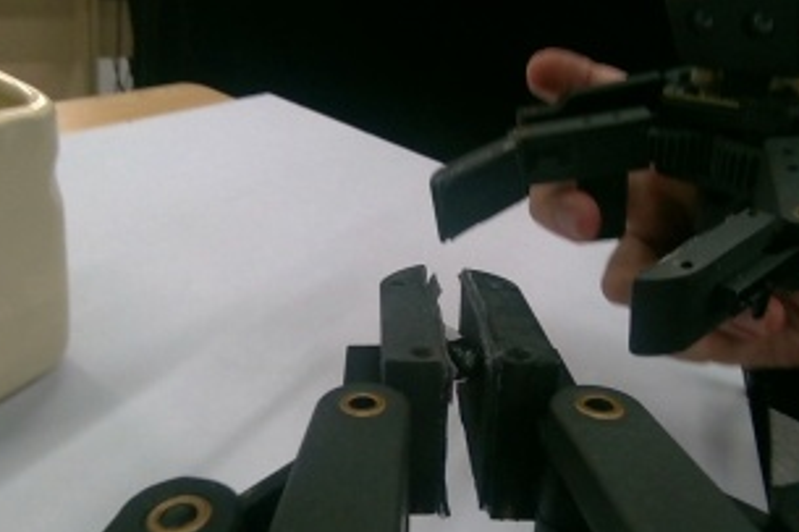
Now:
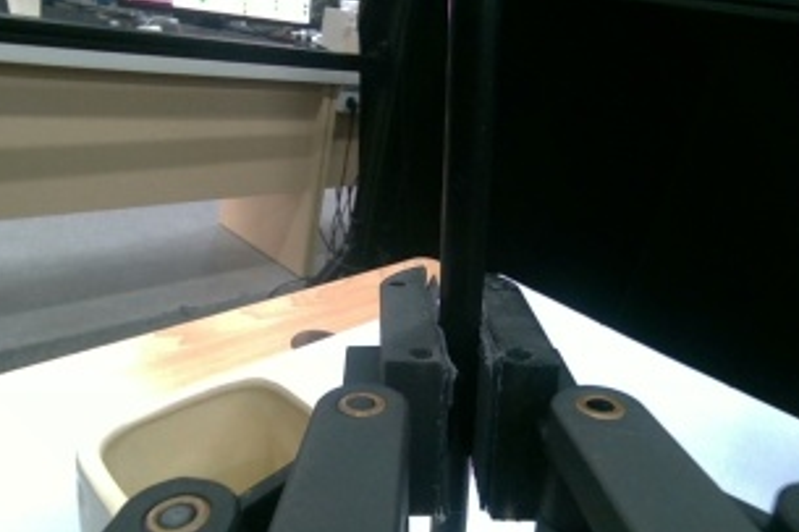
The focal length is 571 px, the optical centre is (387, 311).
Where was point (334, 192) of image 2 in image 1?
[111, 62]
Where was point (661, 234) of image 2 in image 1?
[443, 86]
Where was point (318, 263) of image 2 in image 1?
hidden
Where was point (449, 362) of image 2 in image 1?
on the gripper
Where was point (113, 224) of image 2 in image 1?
out of view
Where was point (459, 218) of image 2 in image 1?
moved
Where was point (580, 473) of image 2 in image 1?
on the gripper
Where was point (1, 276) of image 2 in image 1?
out of view
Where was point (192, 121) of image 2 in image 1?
out of view
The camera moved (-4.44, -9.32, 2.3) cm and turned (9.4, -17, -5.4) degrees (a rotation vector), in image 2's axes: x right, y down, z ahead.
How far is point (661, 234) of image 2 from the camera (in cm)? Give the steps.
In image 1: (443, 86)
Lens distortion: small
With the camera's turn undone = (443, 86) rotated by (-9.4, 17, 5.4) degrees = (635, 190)
Disparity in y = 190 - 234 = -44 px
Pixels from centre = 190 - 311 = -121 px
Depth = (focal length * move down - pixels from centre * move ahead) / disparity = (571 * (-9.32) - (-121) * 2.3) / (-44) = (-5321.72 - (-278.3)) / (-44) = -5043.42 / (-44) = 114.6 cm
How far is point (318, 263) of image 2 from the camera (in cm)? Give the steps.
In image 1: hidden, so can't triangulate
Depth by eye ≈ 211.2 cm
